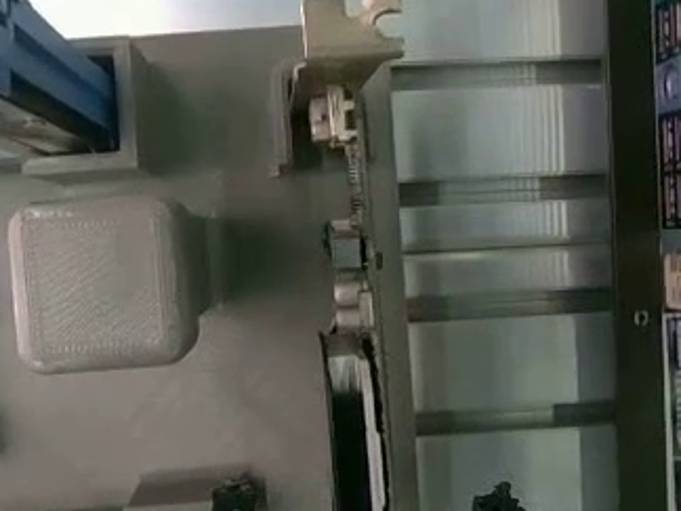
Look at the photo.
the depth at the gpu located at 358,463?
About 8.0 inches from the camera.
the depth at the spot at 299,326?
About 11.0 inches from the camera.
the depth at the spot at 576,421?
About 11.4 inches from the camera.
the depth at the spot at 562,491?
About 11.4 inches from the camera.
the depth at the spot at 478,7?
About 11.2 inches from the camera.
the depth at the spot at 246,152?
About 10.9 inches from the camera.
